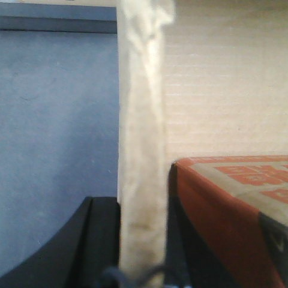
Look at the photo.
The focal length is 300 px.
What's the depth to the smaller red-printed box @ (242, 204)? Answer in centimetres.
It's about 13.2 cm away.
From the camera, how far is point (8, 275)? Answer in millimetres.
Close to 65 mm.
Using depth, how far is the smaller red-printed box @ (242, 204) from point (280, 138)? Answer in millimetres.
About 171 mm.
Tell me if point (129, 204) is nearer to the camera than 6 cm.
no
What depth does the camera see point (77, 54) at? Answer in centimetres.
The camera is 78.6 cm from point (77, 54).
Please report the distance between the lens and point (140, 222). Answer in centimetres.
Looks like 7.4 cm.
